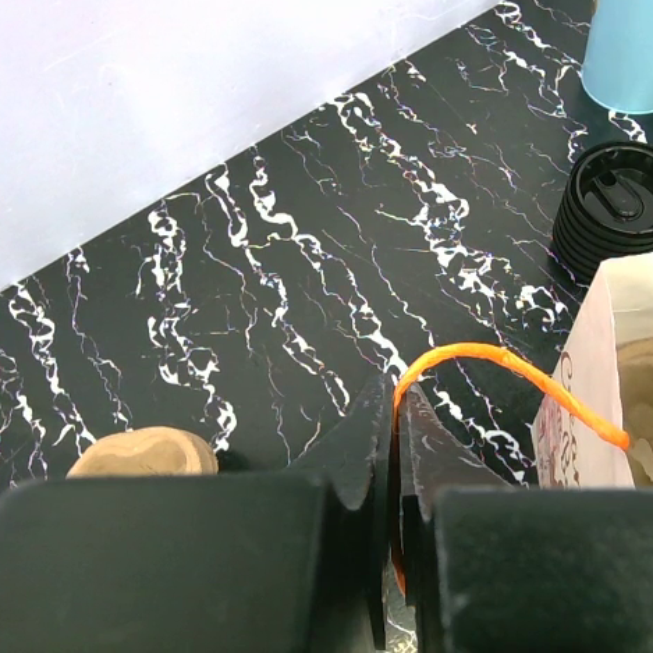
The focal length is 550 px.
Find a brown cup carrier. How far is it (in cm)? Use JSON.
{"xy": [159, 450], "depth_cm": 40.5}
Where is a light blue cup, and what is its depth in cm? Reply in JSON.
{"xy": [650, 29], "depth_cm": 45.4}
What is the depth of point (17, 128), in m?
0.445
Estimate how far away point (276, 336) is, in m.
0.497
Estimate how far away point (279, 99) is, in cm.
56.5
